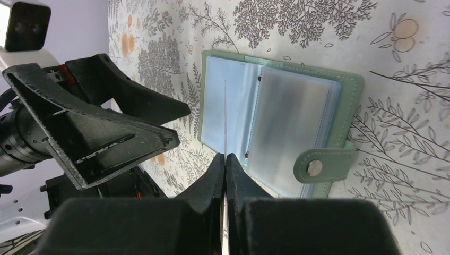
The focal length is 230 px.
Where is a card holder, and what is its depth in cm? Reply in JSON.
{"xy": [290, 101], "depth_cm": 16.6}
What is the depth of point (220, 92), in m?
0.225
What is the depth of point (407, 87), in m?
0.121
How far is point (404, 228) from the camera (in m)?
0.130
